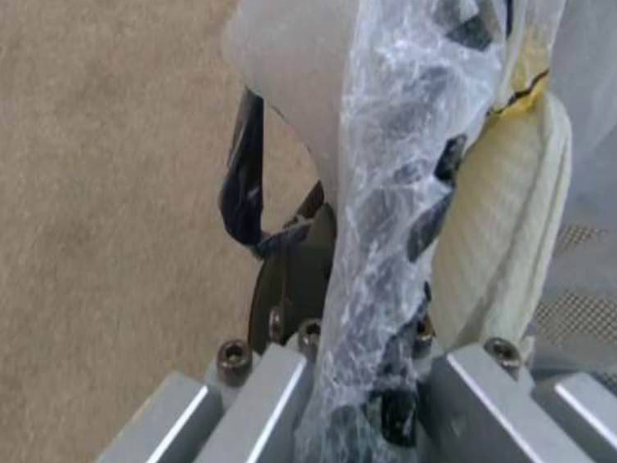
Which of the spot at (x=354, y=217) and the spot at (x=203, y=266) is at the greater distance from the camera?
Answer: spot at (x=203, y=266)
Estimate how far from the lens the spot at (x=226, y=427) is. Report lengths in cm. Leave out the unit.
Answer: 7.3
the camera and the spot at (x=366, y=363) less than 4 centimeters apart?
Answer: nope
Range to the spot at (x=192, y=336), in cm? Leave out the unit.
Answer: 37.0
